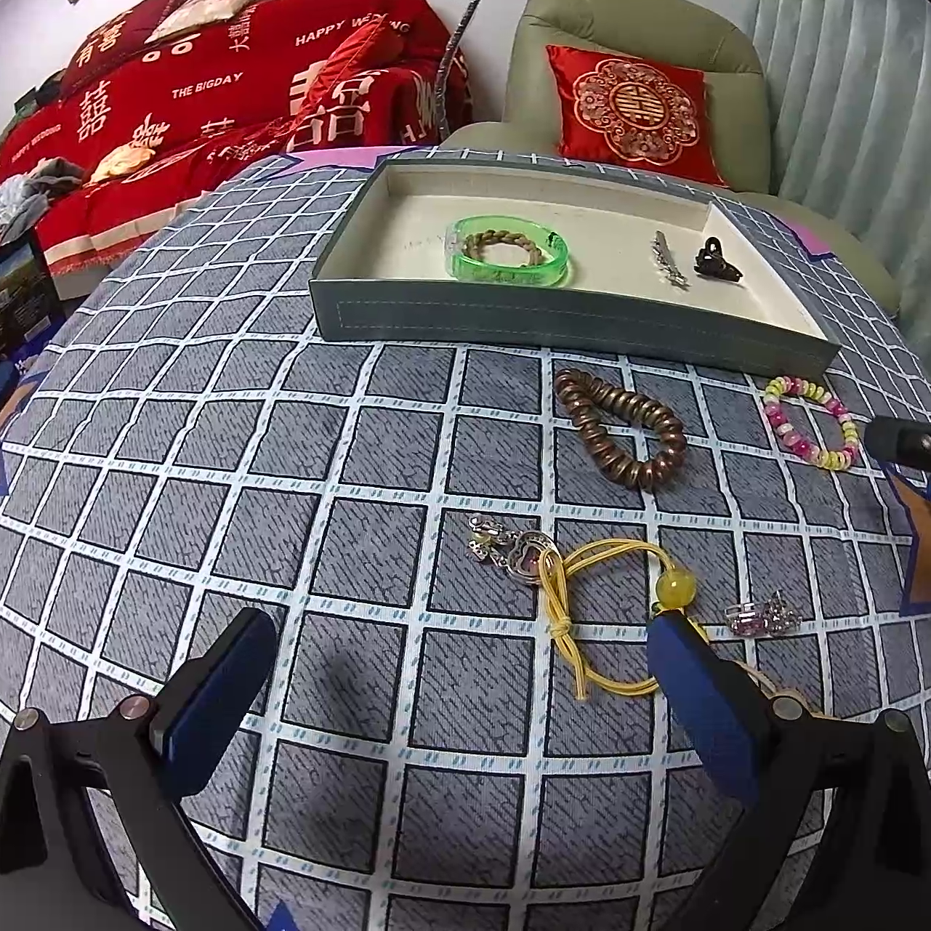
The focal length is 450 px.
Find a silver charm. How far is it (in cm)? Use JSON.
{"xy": [663, 253], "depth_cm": 26.2}
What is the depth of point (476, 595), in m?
0.14
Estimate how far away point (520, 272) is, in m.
0.22
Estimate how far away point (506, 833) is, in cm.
9.9
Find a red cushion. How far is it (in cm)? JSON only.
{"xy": [643, 131], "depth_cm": 71.8}
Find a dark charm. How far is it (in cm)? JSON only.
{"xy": [708, 263], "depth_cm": 25.8}
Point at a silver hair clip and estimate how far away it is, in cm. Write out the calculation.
Location: (514, 551)
Edge pixels: (470, 525), (538, 561)
Span in pixels = sqrt((538 - 470)^2 + (561 - 525)^2) = 77 px
Physical span ≈ 2.5 cm
Distance = focal length * physical span / span in pixels = 450 * 2.5 / 77 = 14.6 cm
